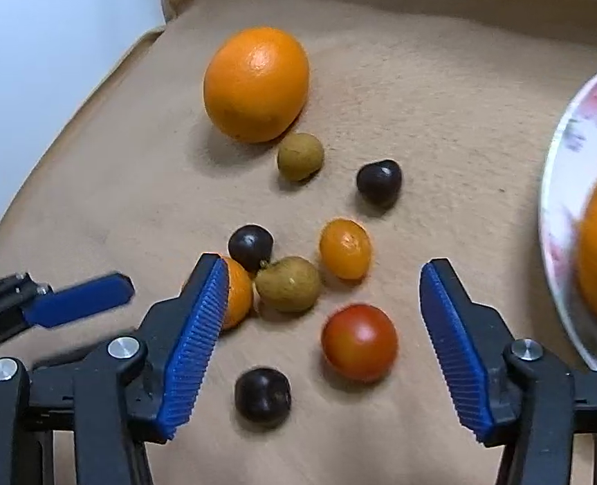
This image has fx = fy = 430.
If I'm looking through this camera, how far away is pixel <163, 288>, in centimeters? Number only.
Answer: 25
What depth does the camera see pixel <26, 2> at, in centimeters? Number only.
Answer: 28
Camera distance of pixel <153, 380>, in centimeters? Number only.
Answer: 8
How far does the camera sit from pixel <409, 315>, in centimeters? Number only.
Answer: 18
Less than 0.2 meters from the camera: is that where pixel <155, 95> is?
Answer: no
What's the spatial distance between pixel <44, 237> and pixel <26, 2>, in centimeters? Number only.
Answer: 21
